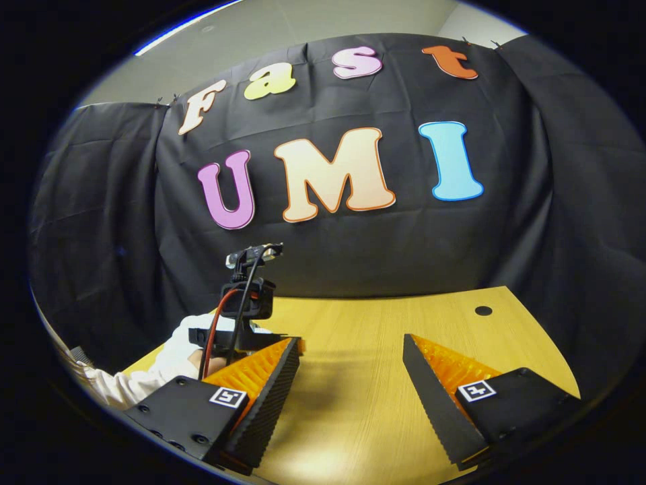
Could you estimate how far the table at 375,323 is from the camera? Use centimeters. -> approximately 60.2 centimetres
i need the depth for pixel 186,180
Use centimeters. -> approximately 82.3 centimetres
Taking pixel 482,323 as the closer one, how much farther is pixel 467,131? Use centimeters. -> approximately 8.5 centimetres
depth from camera for pixel 318,190
Use centimeters. -> approximately 71.6 centimetres
